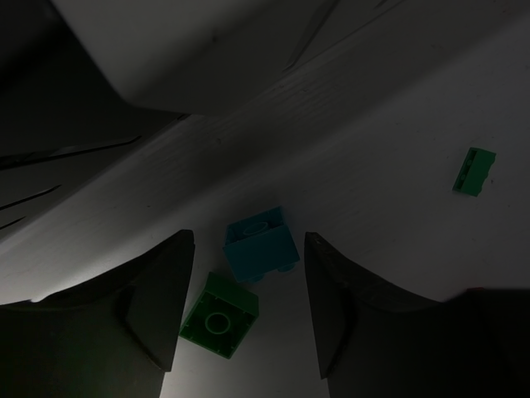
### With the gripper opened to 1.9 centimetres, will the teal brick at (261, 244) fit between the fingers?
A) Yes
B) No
B)

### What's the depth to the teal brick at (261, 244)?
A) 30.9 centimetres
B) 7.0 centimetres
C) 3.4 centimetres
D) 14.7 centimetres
D)

